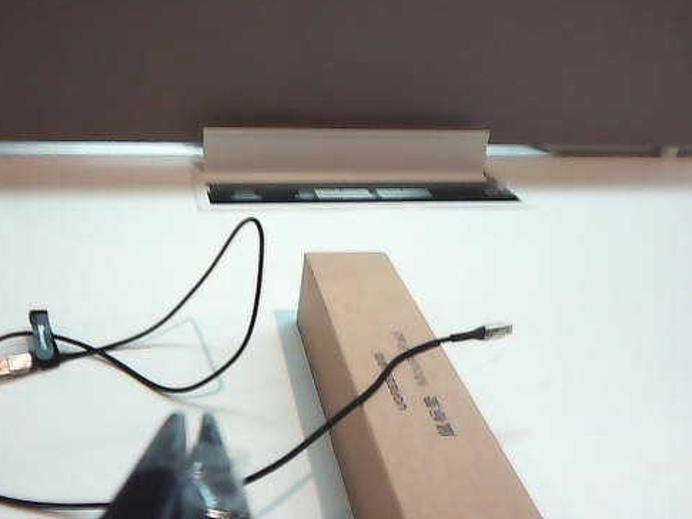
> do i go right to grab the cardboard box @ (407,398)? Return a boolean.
true
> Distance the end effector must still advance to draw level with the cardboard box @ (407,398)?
The cardboard box @ (407,398): 7.6 in.
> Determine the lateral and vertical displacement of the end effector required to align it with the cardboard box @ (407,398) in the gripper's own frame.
Shift 3.6 in to the right and 8.0 in down.
